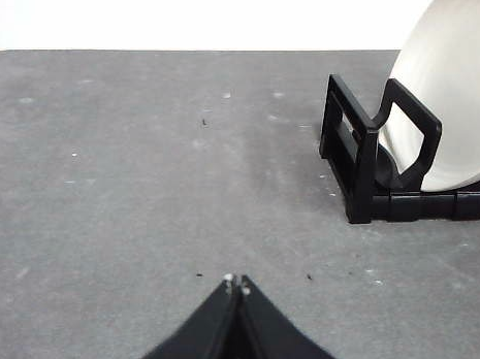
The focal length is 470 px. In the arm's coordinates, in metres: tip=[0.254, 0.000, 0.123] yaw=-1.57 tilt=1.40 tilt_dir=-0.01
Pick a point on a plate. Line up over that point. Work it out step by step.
Plate: at (478, 59)
Where the gripper would land: below the image
Offset right in the image ≈ 0.199 m
Offset up in the image ≈ 0.288 m
Image right, in the arm's axes = (cos(yaw), sin(yaw)) = (cos(-1.57), sin(-1.57)) = (0.001, -1.000)
Image up, in the arm's axes = (-sin(yaw), cos(yaw)) = (1.000, 0.001)
Move = offset right × image right + offset up × image up = 0.199 × (0.001, -1.000) + 0.288 × (1.000, 0.001) = (0.288, -0.199) m
Target = tip + move = (0.254, 0.000) + (0.288, -0.199) = (0.542, -0.199) m
Distance to move = √(0.288² + (-0.199)²) = 0.350 m
Lined up before the move (within 0.02 m)? 0.350 ≥ 0.02, so no
